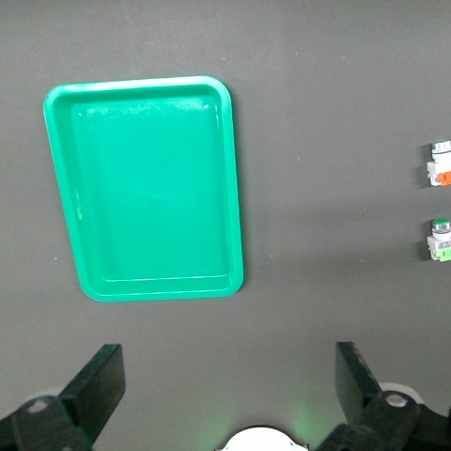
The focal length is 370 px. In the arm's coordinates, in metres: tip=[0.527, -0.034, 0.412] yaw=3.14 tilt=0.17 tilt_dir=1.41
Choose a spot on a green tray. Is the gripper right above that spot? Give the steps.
Green tray: pixel (148, 188)
Going straight down, the gripper lands at: (254, 200)
Gap right in the image ≈ -0.163 m
Gap up in the image ≈ 0.022 m
Image right, in the arm's axes = (cos(yaw), sin(yaw)) = (cos(3.14), sin(3.14)) = (-1.000, 0.002)
Image up, in the arm's axes = (-sin(yaw), cos(yaw)) = (-0.002, -1.000)
Move = gap right * image right + gap up * image up = -0.163 * (-1.000, 0.002) + 0.022 * (-0.002, -1.000) = (0.163, -0.022) m
Goal = tip + move = (0.527, -0.034) + (0.163, -0.022) = (0.690, -0.056) m
Distance to move = sqrt(0.163^2 + (-0.022)^2) = 0.164 m
Lined up (within 0.02 m)? 0.164 >= 0.02, so no
